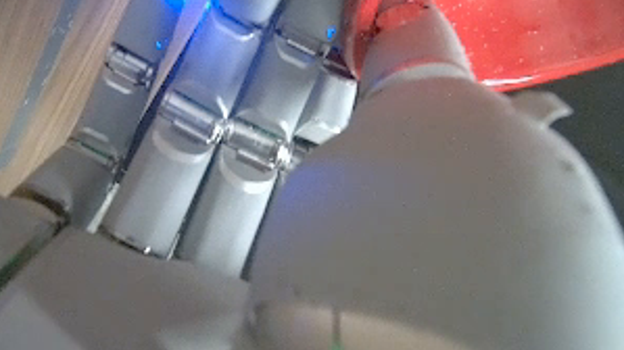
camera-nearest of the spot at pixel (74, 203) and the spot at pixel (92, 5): spot at pixel (74, 203)
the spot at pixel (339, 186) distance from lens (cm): 6.5
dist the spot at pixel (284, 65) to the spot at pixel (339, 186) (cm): 5.0
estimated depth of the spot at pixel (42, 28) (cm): 25.1
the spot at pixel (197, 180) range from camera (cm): 10.6
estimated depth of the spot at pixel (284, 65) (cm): 10.8
